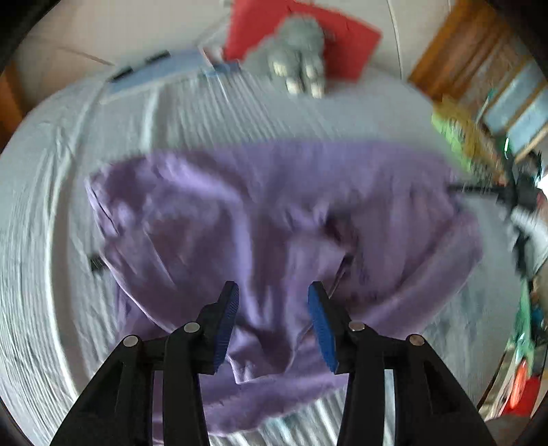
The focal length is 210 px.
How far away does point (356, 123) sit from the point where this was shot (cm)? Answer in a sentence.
Point (356, 123) lies at roughly 22.4 centimetres from the camera.
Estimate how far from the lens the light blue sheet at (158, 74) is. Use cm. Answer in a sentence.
The light blue sheet at (158, 74) sits 22.4 centimetres from the camera.
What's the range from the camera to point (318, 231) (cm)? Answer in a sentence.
The camera depth at point (318, 231) is 15.5 centimetres.
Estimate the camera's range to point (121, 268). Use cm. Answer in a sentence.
Measured from the camera, point (121, 268) is 12.4 centimetres away.
